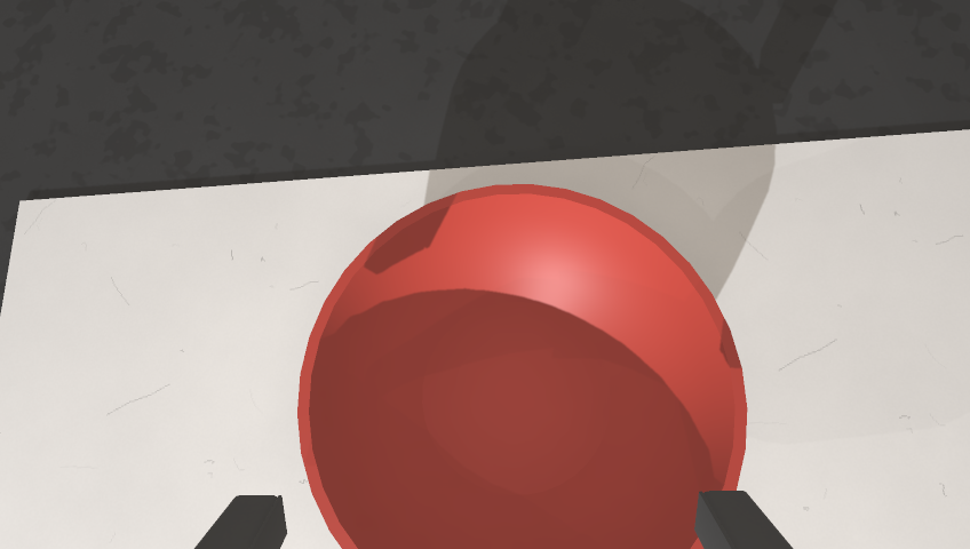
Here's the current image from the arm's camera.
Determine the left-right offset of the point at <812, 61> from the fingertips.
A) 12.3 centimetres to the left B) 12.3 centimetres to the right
B
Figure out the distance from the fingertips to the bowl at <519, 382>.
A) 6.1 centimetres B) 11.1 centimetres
A
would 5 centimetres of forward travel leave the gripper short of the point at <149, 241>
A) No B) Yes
B
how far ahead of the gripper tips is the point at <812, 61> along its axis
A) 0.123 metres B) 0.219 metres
A
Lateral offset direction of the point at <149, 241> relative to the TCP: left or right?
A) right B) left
B
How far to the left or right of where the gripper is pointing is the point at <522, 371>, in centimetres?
1.1 centimetres to the right
